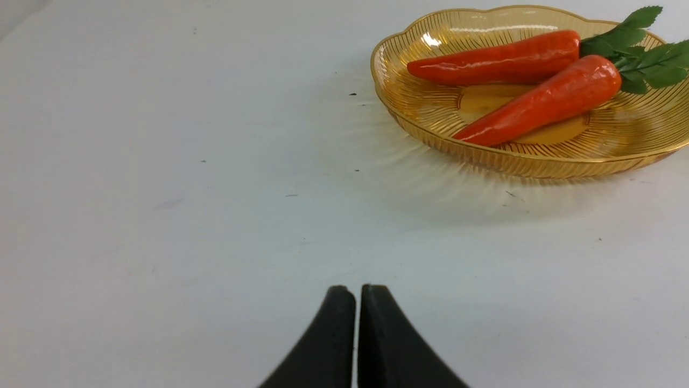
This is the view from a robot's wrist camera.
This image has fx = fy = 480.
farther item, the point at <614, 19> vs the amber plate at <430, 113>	The point at <614, 19>.
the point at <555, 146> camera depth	37.2 centimeters.
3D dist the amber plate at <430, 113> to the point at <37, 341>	31.3 centimeters.
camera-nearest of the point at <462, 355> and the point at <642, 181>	The point at <462, 355>.
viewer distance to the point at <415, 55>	44.5 centimeters.
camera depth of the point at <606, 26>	43.3 centimeters.
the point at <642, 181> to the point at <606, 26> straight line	16.4 centimeters.
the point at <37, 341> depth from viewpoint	26.2 centimeters.
